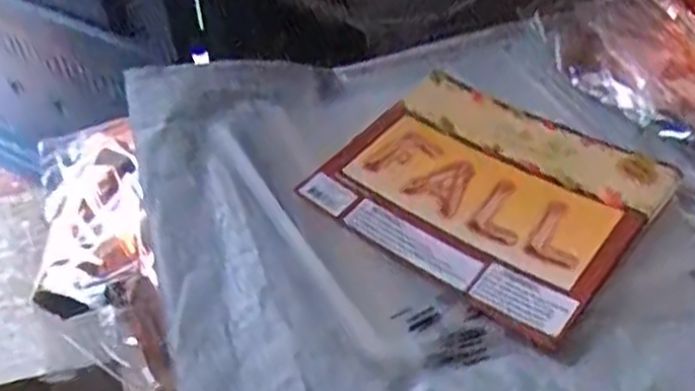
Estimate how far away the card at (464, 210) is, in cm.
48.4
